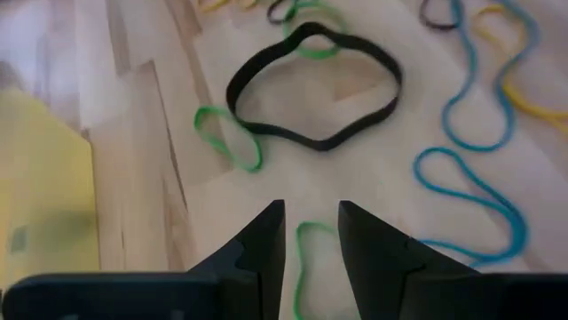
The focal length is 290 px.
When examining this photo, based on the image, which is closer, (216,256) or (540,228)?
(216,256)

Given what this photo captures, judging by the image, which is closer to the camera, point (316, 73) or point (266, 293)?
point (266, 293)

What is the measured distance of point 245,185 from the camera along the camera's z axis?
0.678ft

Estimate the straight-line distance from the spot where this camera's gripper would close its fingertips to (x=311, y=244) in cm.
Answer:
7.7

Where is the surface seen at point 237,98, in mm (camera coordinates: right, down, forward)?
(-41, -53, 238)

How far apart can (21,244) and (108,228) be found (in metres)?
0.062

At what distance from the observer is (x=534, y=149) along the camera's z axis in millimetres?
167

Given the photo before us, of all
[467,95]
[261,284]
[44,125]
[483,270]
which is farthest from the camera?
[44,125]

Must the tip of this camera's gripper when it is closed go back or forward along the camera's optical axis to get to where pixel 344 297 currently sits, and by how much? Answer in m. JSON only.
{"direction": "forward", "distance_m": 0.054}

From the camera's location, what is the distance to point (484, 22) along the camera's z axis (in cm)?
20.8

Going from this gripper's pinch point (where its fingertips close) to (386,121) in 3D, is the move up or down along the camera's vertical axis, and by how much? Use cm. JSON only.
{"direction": "up", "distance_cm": 4.8}

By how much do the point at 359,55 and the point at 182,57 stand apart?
0.546ft

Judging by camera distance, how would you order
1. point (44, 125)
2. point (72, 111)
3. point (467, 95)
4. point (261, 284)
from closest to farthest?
point (261, 284) < point (467, 95) < point (44, 125) < point (72, 111)

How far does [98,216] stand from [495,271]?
0.273 metres

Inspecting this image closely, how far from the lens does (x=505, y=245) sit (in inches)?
6.04

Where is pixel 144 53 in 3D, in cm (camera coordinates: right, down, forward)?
(-14.5, -11.1, 29.2)

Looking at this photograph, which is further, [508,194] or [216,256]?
[508,194]

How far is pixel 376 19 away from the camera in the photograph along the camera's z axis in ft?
0.769

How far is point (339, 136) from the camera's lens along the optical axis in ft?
0.644

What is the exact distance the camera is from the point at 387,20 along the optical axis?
231 millimetres

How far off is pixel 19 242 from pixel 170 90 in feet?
0.515

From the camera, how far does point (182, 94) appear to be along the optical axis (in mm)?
257

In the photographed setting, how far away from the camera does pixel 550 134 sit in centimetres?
16.8

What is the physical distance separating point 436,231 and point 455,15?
16.6 cm

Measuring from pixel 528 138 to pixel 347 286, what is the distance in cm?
14.0

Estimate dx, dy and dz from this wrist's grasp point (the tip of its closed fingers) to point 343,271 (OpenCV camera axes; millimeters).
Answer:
(24, 45, 59)

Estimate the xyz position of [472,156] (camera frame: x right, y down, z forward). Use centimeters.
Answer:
(11.4, -0.4, 17.5)
